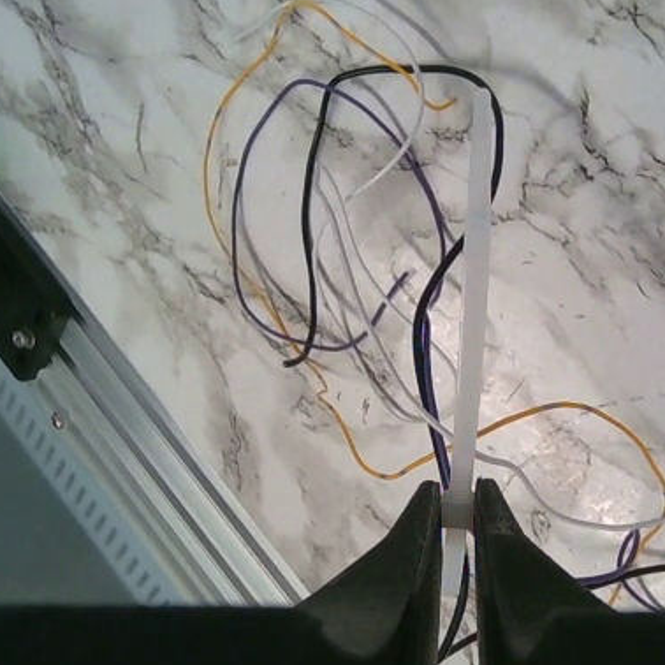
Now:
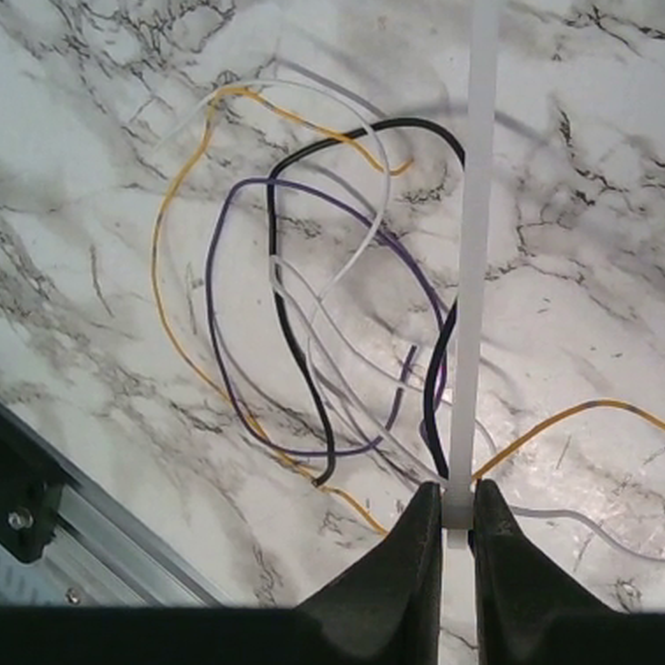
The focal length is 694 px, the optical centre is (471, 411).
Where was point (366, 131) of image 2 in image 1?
[413, 66]
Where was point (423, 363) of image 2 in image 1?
[415, 284]
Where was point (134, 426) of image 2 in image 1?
[145, 279]
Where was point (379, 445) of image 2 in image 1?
[359, 345]
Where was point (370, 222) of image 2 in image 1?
[400, 147]
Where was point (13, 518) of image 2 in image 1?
[17, 336]
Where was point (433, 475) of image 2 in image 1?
[401, 384]
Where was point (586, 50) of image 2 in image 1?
[619, 41]
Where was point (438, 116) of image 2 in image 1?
[481, 67]
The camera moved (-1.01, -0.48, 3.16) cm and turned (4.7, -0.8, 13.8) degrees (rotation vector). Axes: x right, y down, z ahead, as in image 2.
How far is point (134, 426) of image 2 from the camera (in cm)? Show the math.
Match in image 1: (145, 279)
Lens distortion: small
Without the rotation = (145, 279) rotated by (-4.7, 0.8, -13.8) degrees = (144, 416)
Disparity in x = 144 - 134 = 10 px
Pixels from centre = 144 - 471 = -327 px
Depth = (focal length · move right - pixels from centre · move ahead) / disparity = (694 · (-1.01) - (-327) · 3.16) / 10 = (-700.94 - (-1033.32)) / 10 = 332.38 / 10 = 33.2 cm
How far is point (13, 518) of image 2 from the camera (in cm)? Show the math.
Match in image 1: (17, 336)
Lens distortion: too large to triangulate
Depth by eye ≈ 36.1 cm
